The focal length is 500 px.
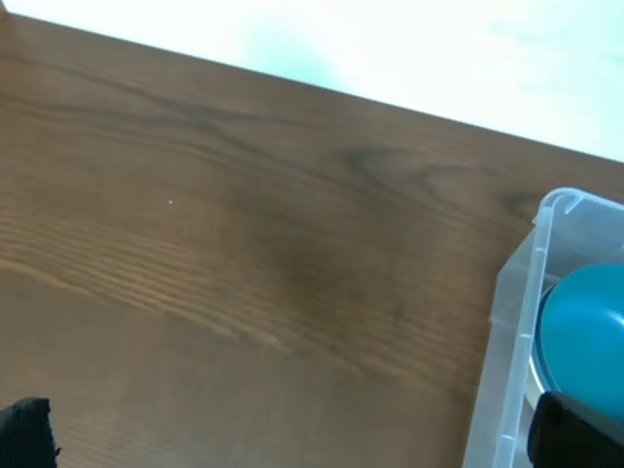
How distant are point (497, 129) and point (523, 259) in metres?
0.261

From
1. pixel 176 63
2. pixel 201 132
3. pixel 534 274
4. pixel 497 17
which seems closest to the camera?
pixel 534 274

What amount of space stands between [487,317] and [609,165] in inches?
11.27

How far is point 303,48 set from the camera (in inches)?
24.49

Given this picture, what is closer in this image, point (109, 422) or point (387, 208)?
point (109, 422)

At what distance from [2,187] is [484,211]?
1.865 ft

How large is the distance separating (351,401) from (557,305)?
0.219 metres

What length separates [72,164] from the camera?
577 millimetres

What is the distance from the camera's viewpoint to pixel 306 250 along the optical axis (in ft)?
1.839

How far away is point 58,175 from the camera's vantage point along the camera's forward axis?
569 millimetres

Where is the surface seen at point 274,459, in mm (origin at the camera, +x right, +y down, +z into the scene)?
(-36, 212, 459)

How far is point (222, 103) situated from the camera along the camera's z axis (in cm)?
64.2

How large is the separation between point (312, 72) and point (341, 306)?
313mm

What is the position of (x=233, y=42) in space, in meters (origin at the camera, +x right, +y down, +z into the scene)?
(-0.102, -0.247, 0.640)

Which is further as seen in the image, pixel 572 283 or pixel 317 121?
pixel 317 121

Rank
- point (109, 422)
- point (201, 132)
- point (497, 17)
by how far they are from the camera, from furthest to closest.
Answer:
point (201, 132)
point (497, 17)
point (109, 422)

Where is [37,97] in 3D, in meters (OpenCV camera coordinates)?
(-0.352, -0.176, 0.616)

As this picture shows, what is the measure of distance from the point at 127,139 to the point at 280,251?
23.9 centimetres

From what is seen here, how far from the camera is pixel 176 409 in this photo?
0.469 meters

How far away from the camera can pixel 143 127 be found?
611mm

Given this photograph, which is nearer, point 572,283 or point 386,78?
point 572,283

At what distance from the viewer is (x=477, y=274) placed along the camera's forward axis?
1.874 ft

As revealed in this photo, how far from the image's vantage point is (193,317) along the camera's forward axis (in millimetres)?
511
